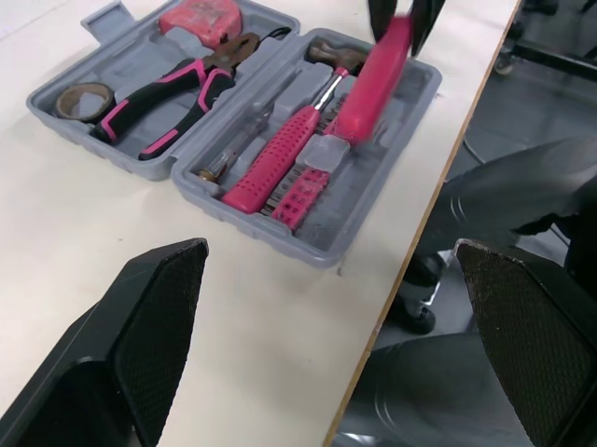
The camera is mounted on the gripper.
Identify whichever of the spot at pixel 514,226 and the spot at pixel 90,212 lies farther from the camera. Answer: spot at pixel 514,226
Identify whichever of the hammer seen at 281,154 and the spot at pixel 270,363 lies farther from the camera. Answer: hammer seen at 281,154
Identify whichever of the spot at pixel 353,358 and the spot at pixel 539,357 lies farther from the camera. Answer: spot at pixel 353,358
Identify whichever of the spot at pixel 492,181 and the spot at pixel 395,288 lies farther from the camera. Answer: spot at pixel 492,181
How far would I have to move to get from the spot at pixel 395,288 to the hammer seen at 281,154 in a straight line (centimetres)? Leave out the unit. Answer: 11.2
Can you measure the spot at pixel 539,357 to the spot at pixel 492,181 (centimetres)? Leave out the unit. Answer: 40.8
